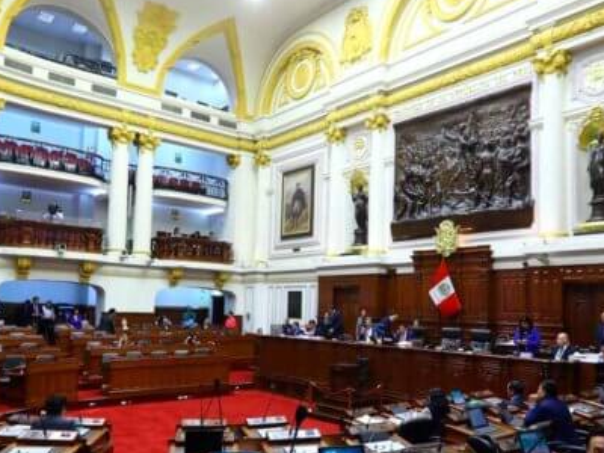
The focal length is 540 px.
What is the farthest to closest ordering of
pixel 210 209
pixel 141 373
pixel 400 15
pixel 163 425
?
pixel 210 209 > pixel 400 15 > pixel 141 373 > pixel 163 425

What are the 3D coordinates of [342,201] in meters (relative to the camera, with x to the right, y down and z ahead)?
(1.07, -0.63, 14.68)

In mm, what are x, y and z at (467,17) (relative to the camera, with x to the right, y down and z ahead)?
(3681, -4625, 12535)

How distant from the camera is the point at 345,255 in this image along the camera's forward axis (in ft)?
46.1

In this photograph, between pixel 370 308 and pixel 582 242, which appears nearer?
pixel 582 242

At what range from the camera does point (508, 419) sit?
484 centimetres

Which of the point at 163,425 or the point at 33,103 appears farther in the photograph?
the point at 33,103

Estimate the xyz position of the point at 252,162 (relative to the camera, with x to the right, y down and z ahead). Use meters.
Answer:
(-1.69, -2.14, 18.63)

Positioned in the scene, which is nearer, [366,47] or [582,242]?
[582,242]

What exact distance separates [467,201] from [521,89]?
2.44m

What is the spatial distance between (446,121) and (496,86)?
129cm

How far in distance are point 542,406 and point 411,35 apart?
451 inches

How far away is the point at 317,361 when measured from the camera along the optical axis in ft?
33.4

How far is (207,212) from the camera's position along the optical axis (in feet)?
69.3

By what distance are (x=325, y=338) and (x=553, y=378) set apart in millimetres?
4576

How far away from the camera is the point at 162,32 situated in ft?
55.7

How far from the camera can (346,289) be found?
13904mm

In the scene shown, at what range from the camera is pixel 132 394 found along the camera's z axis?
349 inches

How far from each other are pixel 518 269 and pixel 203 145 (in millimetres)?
10985

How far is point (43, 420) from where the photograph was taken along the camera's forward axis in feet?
13.2

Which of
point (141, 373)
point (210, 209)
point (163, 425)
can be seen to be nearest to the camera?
point (163, 425)

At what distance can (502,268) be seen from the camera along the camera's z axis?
10796 mm

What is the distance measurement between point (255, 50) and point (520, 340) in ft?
42.8
